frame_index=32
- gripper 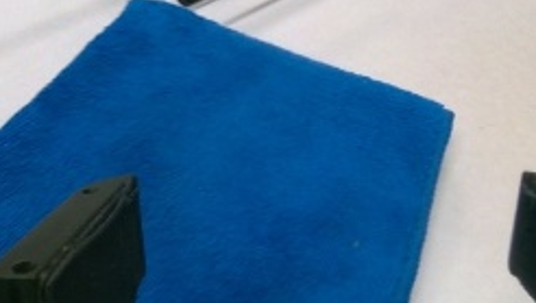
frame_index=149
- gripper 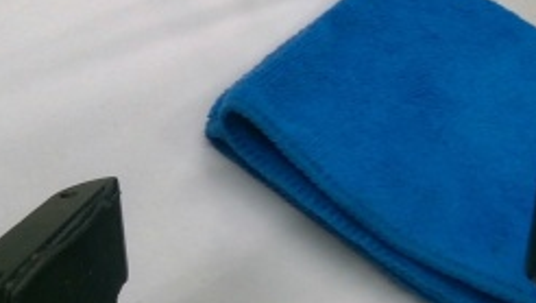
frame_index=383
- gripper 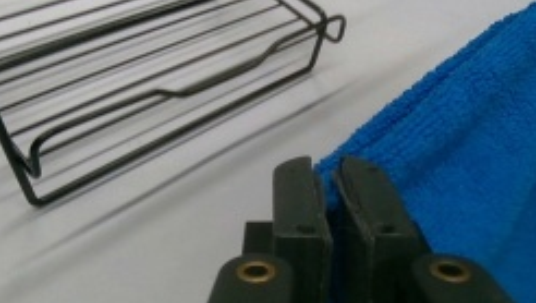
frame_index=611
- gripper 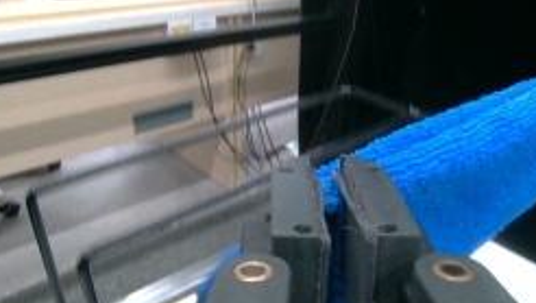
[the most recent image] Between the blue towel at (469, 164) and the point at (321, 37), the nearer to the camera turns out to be the blue towel at (469, 164).
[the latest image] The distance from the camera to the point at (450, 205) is 13.1 centimeters.
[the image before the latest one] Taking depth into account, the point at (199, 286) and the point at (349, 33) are 24.2 centimeters apart.
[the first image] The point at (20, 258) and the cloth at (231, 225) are 10.4 centimeters apart.
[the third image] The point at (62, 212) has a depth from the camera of 23.0 centimeters.
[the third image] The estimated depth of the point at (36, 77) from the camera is 29.0 centimeters.
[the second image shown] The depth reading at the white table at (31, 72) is 18.2 centimeters.
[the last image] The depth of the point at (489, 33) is 126.6 centimeters.
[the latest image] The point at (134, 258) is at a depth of 148.8 centimeters.
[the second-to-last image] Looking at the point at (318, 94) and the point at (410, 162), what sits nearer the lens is the point at (410, 162).
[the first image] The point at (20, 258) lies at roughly 6.7 centimeters from the camera.
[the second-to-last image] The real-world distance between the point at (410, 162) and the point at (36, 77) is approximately 25.2 centimeters.
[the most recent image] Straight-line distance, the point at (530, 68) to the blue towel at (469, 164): 124.5 centimeters.
